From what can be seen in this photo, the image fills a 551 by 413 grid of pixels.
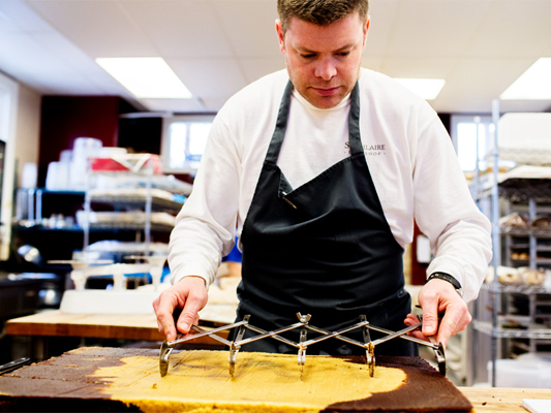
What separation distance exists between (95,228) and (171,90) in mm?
1784

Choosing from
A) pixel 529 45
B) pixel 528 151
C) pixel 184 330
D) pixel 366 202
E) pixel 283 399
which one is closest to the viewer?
pixel 283 399

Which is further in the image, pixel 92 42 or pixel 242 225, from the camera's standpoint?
pixel 92 42

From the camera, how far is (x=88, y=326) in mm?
1900

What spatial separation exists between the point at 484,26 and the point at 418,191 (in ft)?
10.0

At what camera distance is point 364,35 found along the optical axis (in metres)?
1.23

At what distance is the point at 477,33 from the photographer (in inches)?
151

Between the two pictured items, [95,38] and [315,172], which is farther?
[95,38]

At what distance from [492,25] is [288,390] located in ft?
12.5

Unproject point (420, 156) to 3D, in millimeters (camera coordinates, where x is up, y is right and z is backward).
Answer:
(139, 400, -1287)

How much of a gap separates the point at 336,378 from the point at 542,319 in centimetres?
361

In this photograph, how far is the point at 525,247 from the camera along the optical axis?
3825 mm

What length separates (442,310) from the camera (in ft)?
3.23

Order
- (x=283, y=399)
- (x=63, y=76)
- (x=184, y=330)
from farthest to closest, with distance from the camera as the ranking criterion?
(x=63, y=76) > (x=184, y=330) > (x=283, y=399)

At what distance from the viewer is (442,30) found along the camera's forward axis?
149 inches

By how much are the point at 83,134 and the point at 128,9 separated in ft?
8.66

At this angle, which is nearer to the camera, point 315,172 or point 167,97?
point 315,172

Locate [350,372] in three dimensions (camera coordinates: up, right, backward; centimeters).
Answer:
(-31, 14, -88)

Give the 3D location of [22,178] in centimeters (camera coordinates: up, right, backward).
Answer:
(33, -293, -548)

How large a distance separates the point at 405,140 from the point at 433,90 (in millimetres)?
4279

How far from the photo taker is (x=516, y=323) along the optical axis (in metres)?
3.57

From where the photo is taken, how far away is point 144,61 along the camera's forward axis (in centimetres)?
463

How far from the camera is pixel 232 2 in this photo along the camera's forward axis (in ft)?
11.5
